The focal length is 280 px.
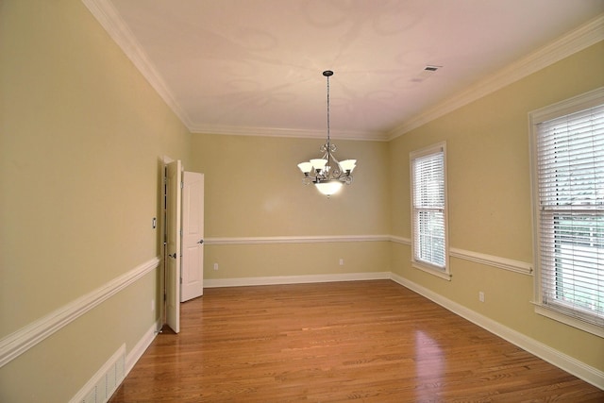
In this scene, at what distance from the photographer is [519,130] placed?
293cm

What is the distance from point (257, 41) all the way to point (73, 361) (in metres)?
2.70

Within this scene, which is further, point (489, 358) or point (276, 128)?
point (276, 128)

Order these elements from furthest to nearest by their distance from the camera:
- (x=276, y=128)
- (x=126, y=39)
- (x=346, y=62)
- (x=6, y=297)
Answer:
(x=276, y=128) → (x=346, y=62) → (x=126, y=39) → (x=6, y=297)

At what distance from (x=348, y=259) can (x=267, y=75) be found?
12.3 ft

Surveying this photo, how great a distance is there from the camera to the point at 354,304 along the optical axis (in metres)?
4.20

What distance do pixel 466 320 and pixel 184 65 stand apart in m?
4.46

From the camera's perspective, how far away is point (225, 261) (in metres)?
5.12

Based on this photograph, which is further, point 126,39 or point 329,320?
point 329,320

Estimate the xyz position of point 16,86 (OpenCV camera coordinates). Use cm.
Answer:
(-132, -53, 130)

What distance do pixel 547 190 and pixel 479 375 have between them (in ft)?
5.95

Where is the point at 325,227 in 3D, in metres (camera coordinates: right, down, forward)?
(0.45, 0.52, 5.50)

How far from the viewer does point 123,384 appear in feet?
7.57

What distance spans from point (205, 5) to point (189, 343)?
3144 millimetres

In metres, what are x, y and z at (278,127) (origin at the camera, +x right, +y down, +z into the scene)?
(-0.43, -1.37, 5.21)

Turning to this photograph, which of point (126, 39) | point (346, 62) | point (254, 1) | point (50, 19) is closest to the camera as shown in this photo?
point (50, 19)

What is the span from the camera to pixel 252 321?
141 inches

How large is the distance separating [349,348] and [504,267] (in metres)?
1.92

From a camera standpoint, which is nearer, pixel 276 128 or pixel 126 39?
pixel 126 39

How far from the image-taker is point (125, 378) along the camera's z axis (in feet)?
7.81

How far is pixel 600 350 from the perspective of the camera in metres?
2.25

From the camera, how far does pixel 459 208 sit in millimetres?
3797

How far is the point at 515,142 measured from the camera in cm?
297
